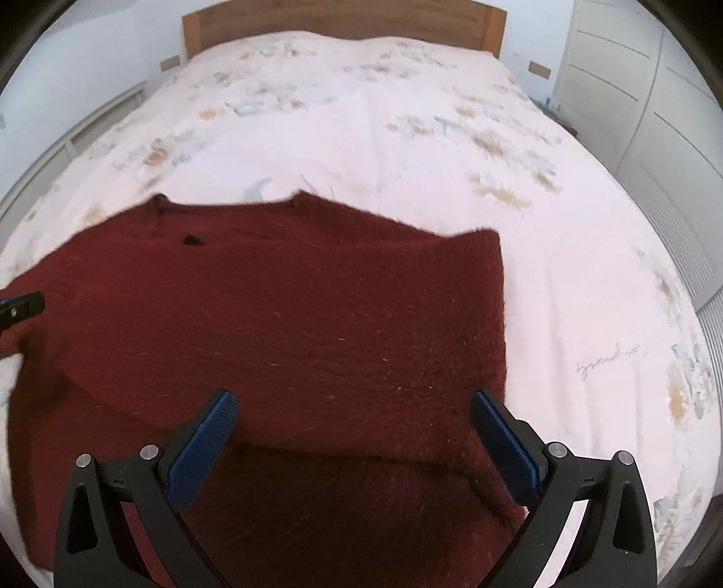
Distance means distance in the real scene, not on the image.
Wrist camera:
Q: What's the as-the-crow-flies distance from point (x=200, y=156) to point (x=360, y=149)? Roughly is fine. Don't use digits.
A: twenty-three centimetres
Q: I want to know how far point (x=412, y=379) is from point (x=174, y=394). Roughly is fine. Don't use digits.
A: fifteen centimetres
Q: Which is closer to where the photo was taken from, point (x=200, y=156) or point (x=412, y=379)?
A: point (x=412, y=379)
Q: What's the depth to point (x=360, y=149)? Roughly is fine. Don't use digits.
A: thirty-one centimetres
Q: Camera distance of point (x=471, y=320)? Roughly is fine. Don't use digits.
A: seventeen centimetres
